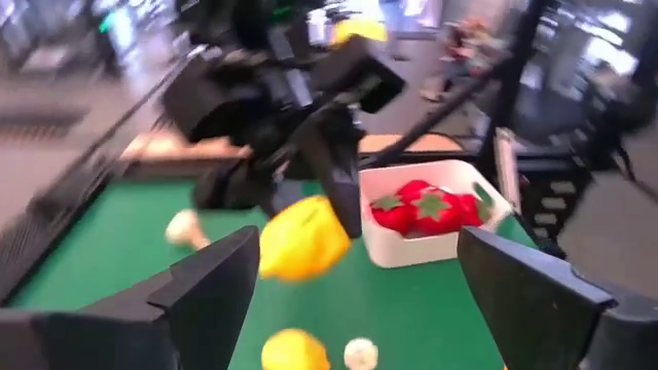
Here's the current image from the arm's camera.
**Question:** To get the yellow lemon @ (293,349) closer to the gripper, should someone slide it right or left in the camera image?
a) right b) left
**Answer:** a

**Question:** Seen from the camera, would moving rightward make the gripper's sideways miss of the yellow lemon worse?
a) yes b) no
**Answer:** a

